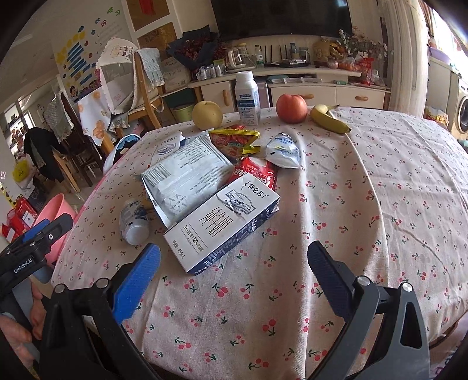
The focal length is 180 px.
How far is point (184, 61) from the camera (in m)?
1.162
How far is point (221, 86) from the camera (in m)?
1.256
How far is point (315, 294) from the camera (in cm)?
14.9
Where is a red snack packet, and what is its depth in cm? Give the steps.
Pixel: (260, 168)
Edge pixels: (234, 169), (276, 175)
Span in the image = √((276 - 234)² + (175 - 169)²) = 42 px
Actual span ≈ 6.4 cm
Distance = focal length × actual span / span in the image = 180 × 6.4 / 42 = 27.4 cm
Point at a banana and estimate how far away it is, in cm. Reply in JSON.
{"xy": [321, 115], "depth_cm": 35.5}
